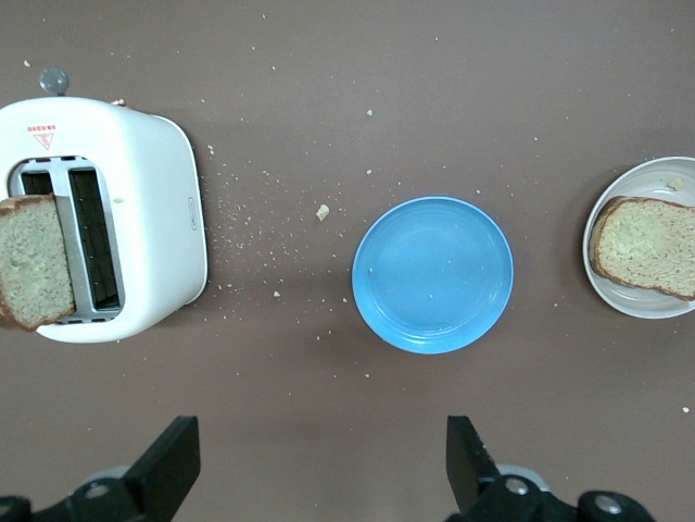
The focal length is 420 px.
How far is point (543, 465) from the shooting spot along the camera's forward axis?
0.591m

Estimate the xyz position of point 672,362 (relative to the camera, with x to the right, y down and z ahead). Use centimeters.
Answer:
(43.0, 12.9, 55.8)

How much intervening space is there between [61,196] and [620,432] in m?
0.726

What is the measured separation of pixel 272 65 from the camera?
0.492 m

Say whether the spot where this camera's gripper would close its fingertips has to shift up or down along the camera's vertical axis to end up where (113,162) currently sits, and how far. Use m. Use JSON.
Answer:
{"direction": "up", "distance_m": 0.151}

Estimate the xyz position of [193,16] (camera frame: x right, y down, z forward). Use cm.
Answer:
(-18.2, -28.7, 48.2)

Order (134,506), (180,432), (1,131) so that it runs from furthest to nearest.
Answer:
(1,131) > (180,432) > (134,506)

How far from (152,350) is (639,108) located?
0.683 meters

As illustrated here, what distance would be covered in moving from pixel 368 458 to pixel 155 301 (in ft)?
1.218

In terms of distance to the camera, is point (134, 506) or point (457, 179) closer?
point (134, 506)

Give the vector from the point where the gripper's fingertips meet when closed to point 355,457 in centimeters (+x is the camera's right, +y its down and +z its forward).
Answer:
(1.7, 20.8, 42.7)

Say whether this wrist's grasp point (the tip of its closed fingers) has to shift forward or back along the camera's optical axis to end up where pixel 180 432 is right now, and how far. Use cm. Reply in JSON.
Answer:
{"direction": "back", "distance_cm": 2.9}

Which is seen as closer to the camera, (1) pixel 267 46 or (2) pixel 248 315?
(1) pixel 267 46

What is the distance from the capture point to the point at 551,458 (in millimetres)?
588

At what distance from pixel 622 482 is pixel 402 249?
1.528ft

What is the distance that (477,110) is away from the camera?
19.65 inches

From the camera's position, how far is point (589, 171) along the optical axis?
1.676 ft

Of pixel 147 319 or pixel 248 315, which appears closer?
pixel 147 319

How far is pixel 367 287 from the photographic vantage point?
1.738ft

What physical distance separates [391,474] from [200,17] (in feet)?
2.093

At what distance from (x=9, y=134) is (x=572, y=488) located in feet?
2.567

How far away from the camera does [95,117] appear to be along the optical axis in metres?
0.353

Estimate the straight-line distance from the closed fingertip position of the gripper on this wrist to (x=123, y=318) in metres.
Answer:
0.297

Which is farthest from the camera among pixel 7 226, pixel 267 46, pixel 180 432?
pixel 267 46

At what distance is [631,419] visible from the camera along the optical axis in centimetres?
57.5

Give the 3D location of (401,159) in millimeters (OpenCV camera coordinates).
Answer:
(61, -129, 511)

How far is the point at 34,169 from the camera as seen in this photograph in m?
0.362
